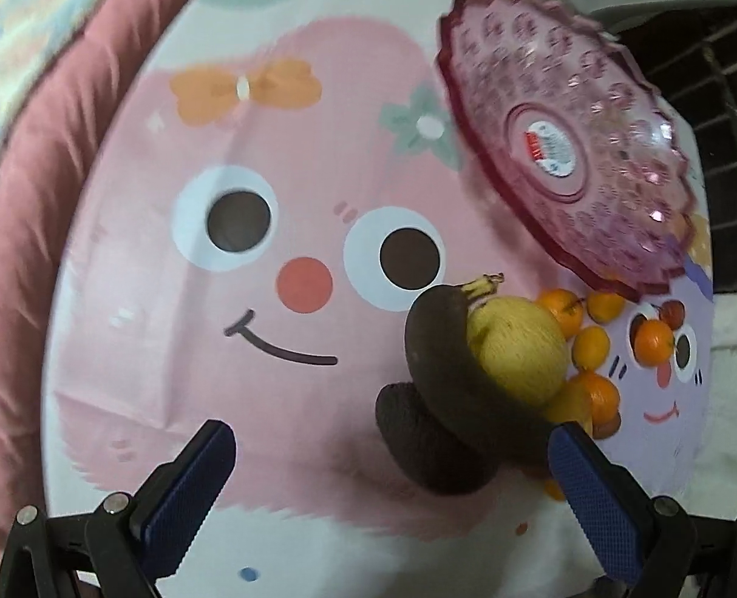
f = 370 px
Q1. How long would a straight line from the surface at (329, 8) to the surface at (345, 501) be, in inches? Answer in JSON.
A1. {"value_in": 15.0}

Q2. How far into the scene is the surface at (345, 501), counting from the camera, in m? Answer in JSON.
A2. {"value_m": 0.215}

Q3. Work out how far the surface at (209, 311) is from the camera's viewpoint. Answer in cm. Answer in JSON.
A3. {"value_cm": 20.8}

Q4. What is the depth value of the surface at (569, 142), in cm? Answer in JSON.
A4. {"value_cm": 28.6}

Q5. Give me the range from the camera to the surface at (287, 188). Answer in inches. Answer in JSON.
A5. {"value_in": 8.9}

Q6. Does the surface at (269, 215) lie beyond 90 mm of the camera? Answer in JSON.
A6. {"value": true}

